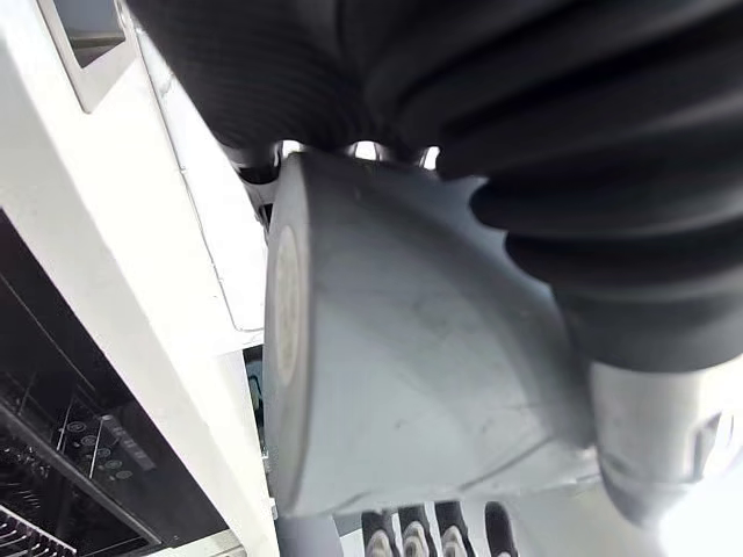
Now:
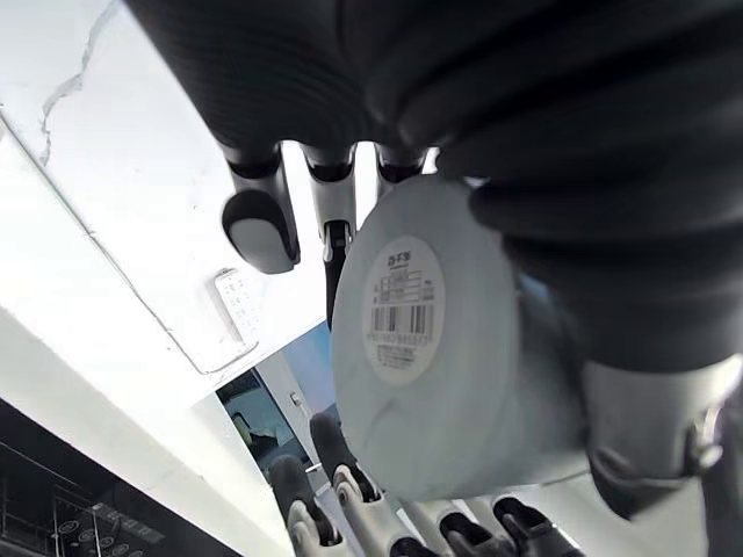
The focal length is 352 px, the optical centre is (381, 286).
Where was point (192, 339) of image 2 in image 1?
[237, 293]
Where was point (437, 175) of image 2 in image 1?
on the gripper
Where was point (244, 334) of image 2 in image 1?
hidden
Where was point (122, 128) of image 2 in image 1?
hidden
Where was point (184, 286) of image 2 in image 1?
[245, 242]
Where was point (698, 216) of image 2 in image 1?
on the gripper
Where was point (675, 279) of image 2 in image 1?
on the gripper
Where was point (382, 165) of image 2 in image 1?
on the gripper
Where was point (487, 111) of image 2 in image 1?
on the gripper
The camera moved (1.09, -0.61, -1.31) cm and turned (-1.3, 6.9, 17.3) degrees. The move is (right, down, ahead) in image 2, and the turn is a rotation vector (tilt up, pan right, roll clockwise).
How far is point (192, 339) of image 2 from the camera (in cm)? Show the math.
Same point in image 1: (237, 293)
Lens distortion: small
Corrected for the turn = (237, 293) rotated by (1.3, -6.9, -17.3) degrees = (194, 337)
Disparity in x = 194 - 192 = 2 px, too small to triangulate
Depth by eye ≈ 83.3 cm
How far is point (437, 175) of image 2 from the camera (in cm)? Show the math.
Same point in image 1: it moves with the camera, so can't triangulate
Depth by eye ≈ 8.2 cm
